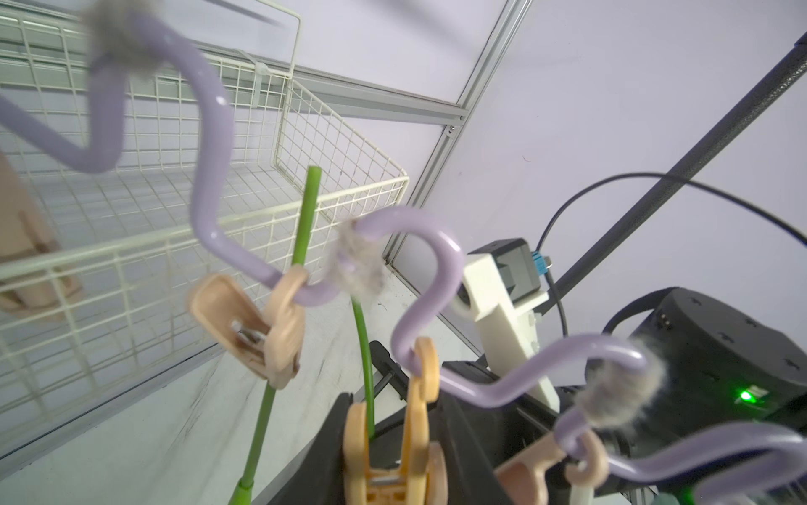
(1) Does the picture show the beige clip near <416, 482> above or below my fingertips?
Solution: Below
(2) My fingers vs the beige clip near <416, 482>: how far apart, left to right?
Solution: Right: 5 millimetres
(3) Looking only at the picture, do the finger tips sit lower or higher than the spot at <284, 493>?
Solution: Higher
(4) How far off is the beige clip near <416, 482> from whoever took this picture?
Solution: 71 millimetres
